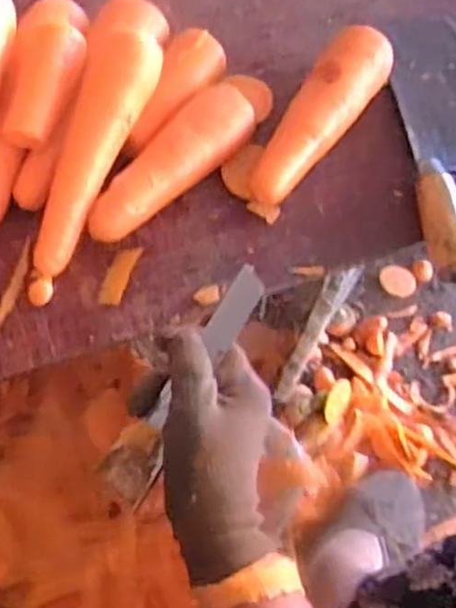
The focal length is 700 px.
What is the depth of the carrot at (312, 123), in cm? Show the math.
Edges: (387, 37), (249, 206)
True span ≈ 17.3 cm
Apparent span = √((387 - 249)² + (206 - 37)²) = 218 px
Distance from the camera = focal length × true span / apparent span = 700 × 17.3 / 218 = 55.6 cm
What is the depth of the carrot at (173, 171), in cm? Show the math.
Edges: (92, 238), (246, 96)
True span ≈ 16.2 cm
Apparent span = √((246 - 92)² + (238 - 96)²) = 209 px
Distance from the camera = focal length × true span / apparent span = 700 × 16.2 / 209 = 54.3 cm
